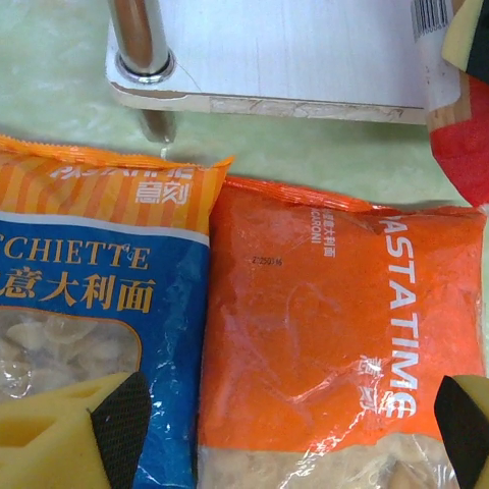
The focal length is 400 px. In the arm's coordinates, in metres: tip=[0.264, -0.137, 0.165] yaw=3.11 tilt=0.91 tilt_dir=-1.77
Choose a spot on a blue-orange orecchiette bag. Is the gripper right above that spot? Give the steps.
Blue-orange orecchiette bag: pixel (66, 295)
Spot straight below the gripper: (250, 386)
Offset right in the picture ≈ -0.089 m
Offset up in the picture ≈ 0.038 m
Picture right, in the arm's axes = (cos(yaw), sin(yaw)) = (cos(3.11), sin(3.11)) = (-1.000, 0.032)
Picture up, in the arm's axes = (-sin(yaw), cos(yaw)) = (-0.032, -1.000)
Move = offset right × picture right + offset up × picture up = -0.089 × (-1.000, 0.032) + 0.038 × (-0.032, -1.000) = (0.088, -0.041) m
New position = tip + move = (0.264, -0.137) + (0.088, -0.041) = (0.352, -0.178) m
Length of the move = √(0.088² + (-0.041)²) = 0.097 m
Lined up (within 0.02 m)? 0.097 ≥ 0.02, so no
